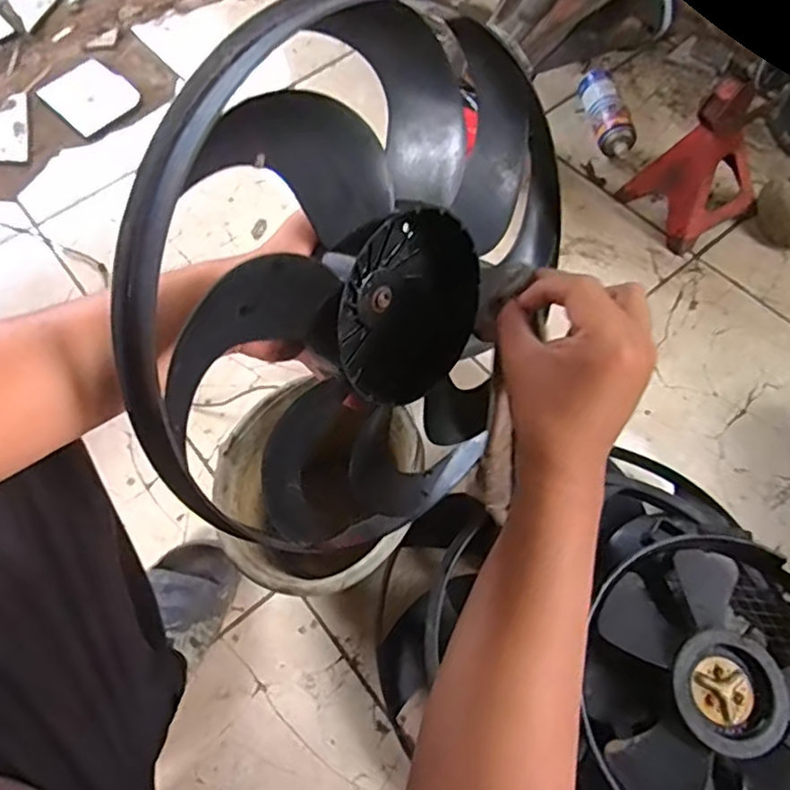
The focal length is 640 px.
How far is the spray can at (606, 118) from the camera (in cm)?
113.6
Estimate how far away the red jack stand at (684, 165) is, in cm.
97.1
